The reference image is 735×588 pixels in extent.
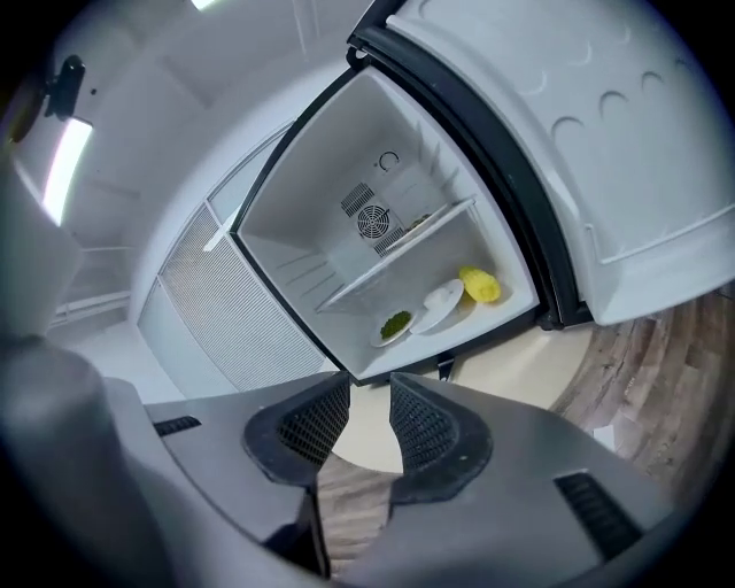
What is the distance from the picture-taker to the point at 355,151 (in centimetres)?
31.7

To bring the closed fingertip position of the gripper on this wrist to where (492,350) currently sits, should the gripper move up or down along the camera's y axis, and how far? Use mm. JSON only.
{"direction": "down", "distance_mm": 52}

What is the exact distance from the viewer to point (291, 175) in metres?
0.265

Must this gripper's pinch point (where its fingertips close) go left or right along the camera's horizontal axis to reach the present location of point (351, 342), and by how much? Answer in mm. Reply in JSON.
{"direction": "left", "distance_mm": 34}

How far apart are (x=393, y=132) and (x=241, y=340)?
1872 millimetres

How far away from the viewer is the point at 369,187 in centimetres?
39.6

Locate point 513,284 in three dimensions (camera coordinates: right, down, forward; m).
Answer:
(0.248, -0.011, 0.246)

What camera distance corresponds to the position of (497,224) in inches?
7.47

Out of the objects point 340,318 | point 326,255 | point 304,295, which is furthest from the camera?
point 326,255

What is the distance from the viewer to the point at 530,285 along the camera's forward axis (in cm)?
19.5

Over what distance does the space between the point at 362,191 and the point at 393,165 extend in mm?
98

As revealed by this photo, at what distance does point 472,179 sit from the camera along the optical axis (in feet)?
0.569

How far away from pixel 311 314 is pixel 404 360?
0.215m

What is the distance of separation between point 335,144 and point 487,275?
35.7cm

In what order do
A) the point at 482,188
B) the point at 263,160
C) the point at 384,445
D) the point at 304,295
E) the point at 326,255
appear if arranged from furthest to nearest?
1. the point at 263,160
2. the point at 326,255
3. the point at 304,295
4. the point at 384,445
5. the point at 482,188

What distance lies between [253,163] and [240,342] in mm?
1681

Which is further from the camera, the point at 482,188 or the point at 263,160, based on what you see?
the point at 263,160

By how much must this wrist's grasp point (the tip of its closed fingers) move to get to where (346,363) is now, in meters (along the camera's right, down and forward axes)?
(-0.043, 0.108, 0.257)

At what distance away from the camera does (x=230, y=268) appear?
1315mm

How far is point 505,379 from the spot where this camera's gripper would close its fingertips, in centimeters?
23.8

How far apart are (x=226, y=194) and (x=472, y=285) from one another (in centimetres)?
197.4

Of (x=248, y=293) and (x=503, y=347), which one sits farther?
(x=248, y=293)

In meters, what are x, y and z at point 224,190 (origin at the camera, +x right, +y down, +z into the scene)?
(-1.351, -0.940, 1.210)

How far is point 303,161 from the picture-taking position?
254 mm

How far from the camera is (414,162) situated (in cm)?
34.0

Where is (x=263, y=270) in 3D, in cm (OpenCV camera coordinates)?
(-21.5, -4.1, 32.2)

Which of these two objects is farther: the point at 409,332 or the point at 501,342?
the point at 409,332
